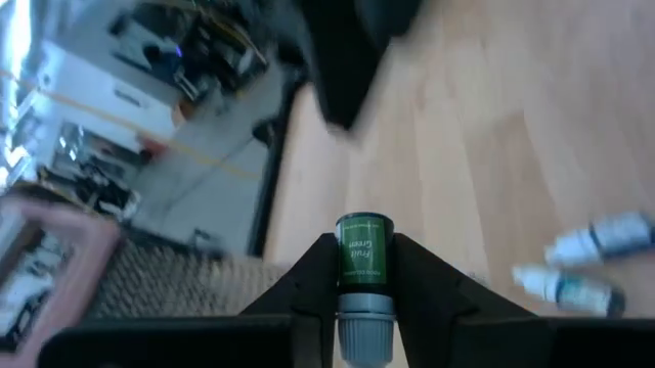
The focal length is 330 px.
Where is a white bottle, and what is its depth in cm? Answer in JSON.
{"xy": [580, 294], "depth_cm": 16.3}
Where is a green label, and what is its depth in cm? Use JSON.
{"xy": [360, 230], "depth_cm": 9.5}
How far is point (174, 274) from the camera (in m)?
0.26
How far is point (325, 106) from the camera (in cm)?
11.7
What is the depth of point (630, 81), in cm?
20.4
